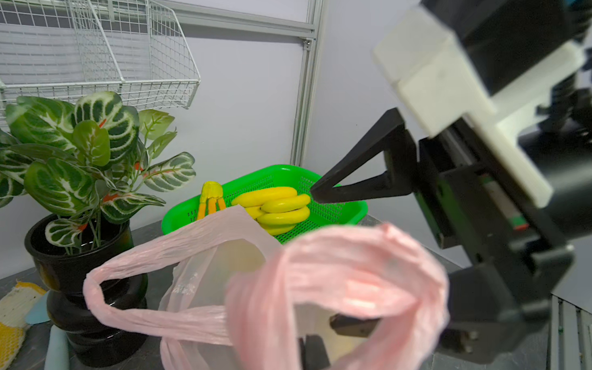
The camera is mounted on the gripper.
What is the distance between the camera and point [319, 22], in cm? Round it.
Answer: Around 76cm.
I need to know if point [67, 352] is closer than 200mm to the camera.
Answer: nope
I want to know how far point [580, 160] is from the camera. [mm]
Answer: Its depth is about 112mm.
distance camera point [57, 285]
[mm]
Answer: I'd say 275mm.
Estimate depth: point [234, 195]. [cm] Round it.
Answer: Point [234, 195] sits about 59cm away.
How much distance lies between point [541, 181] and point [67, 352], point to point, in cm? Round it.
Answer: They're about 49cm apart.
